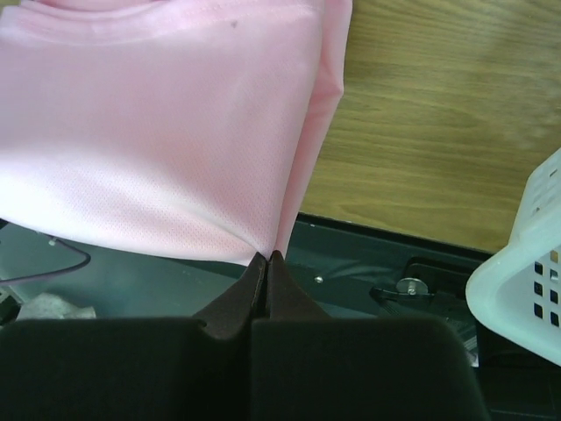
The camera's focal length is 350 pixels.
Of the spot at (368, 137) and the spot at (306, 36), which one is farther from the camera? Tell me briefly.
The spot at (368, 137) is the farther one.
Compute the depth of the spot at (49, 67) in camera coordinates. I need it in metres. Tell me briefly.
It's about 0.227 m away.
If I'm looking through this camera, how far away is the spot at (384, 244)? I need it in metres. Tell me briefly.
About 0.321 m from the camera.
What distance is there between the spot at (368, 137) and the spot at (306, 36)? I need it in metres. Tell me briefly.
~0.089 m
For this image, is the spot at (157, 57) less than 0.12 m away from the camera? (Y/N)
N
